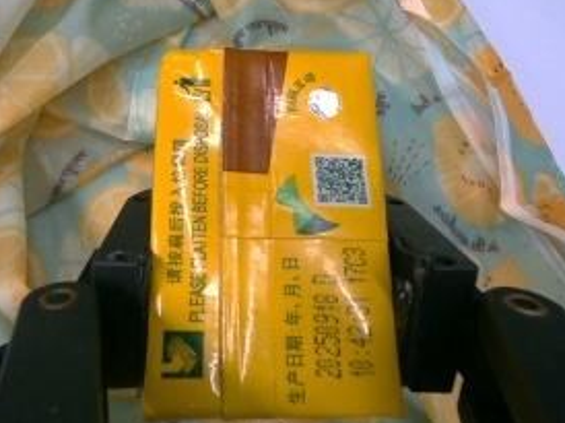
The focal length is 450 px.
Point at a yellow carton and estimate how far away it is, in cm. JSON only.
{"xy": [271, 324], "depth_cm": 7.7}
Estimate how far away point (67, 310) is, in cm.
6.6
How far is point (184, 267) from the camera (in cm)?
8.0
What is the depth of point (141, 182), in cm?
18.2
